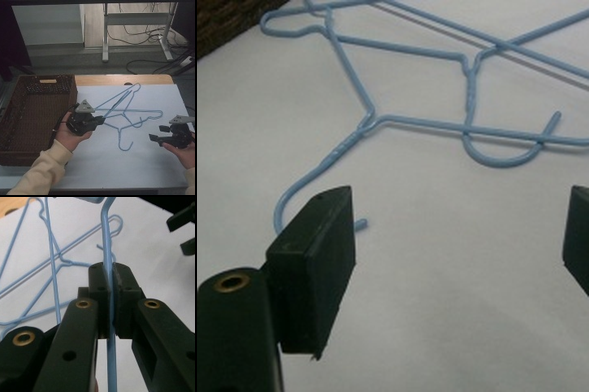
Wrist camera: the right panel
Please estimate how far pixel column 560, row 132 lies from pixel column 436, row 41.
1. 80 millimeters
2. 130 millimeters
2. 130 millimeters
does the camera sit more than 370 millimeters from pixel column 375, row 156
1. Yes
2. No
2. No
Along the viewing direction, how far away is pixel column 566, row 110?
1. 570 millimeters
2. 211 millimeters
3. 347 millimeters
2. 211 millimeters
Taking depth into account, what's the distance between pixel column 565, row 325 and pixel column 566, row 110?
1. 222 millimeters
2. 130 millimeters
2. 130 millimeters
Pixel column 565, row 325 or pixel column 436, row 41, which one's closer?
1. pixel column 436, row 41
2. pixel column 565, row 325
2. pixel column 565, row 325
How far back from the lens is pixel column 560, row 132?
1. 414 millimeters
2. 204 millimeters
2. 204 millimeters
